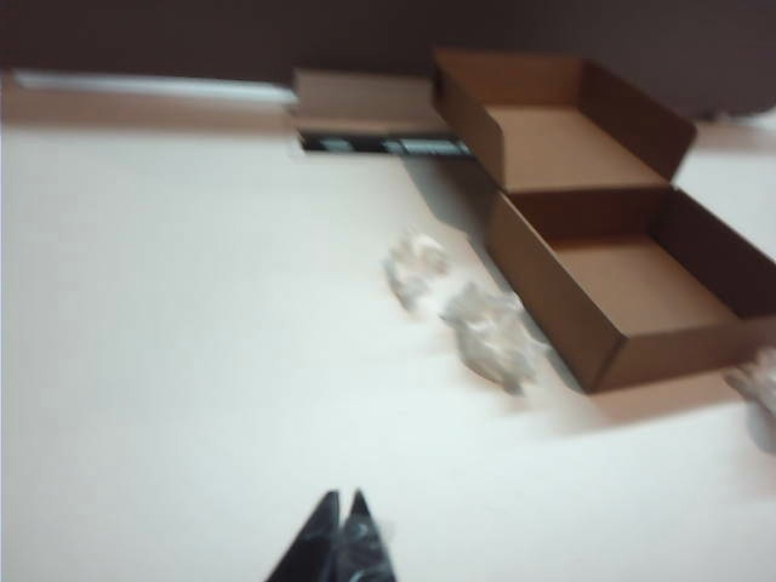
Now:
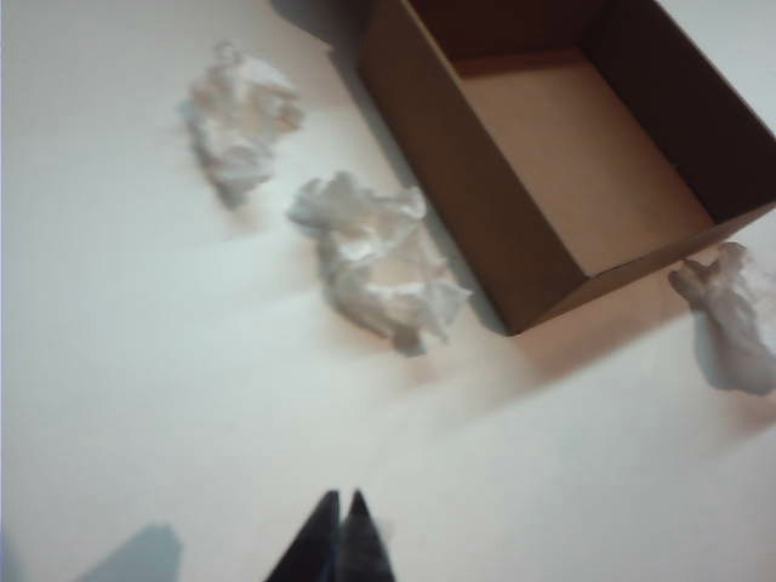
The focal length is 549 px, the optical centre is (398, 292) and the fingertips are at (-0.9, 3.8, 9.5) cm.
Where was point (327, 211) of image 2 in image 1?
[463, 310]
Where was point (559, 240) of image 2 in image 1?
[604, 316]
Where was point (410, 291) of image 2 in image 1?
[512, 348]
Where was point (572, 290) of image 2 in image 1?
[618, 348]
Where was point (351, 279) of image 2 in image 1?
[474, 339]
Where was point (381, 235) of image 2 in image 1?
[494, 320]
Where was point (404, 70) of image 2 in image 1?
[511, 240]
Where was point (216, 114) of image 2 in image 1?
[402, 261]
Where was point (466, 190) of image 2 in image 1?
[551, 302]
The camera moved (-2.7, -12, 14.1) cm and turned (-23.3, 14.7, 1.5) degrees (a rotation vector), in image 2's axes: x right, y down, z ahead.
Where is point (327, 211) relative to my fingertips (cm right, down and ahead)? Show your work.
Same point in image 1: (463, 310)
Lens distortion: small
Without the rotation = (463, 310) rotated by (23.3, -14.7, -1.5) degrees = (316, 75)
Shift in y = 75 - 211 = -136 px
Pixels from centre = 75 - 292 = -217 px
Depth = (focal length × move down - pixels from centre × move ahead) / shift = (549 × (-12) - (-217) × 14.1) / (-136) = (-6588 - (-3059.7)) / (-136) = -3528.3 / (-136) = 25.9 cm
Right of the camera = (x - centre x) × depth / focal length = (327 - 398) × 25.9 / 549 = -3.3 cm
Down from the camera = (y - centre y) × depth / focal length = (211 - 292) × 25.9 / 549 = -3.8 cm
From the fingertips = (right, down, depth) - fingertips = (-3.3, -3.8, 25.9) - (-0.9, 3.8, 9.5) = (-2.4, -7.6, 16.4) cm
Between the fingers? no
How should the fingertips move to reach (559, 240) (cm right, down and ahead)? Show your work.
Same point in image 1: (604, 316)
Lens distortion: small
Without the rotation = (604, 316) rotated by (23.3, -14.7, -1.5) degrees = (459, 84)
Shift in y = 84 - 240 = -156 px
Pixels from centre = 84 - 292 = -208 px
Depth = (focal length × move down - pixels from centre × move ahead) / shift = (549 × (-12) - (-208) × 14.1) / (-156) = (-6588 - (-2932.8)) / (-156) = -3655.2 / (-156) = 23.4 cm
Right of the camera = (x - centre x) × depth / focal length = (559 - 398) × 23.4 / 549 = 6.9 cm
Down from the camera = (y - centre y) × depth / focal length = (240 - 292) × 23.4 / 549 = -2.2 cm
From the fingertips = (right, down, depth) - fingertips = (6.9, -2.2, 23.4) - (-0.9, 3.8, 9.5) = (7.8, -6.0, 13.9) cm
Between the fingers? no
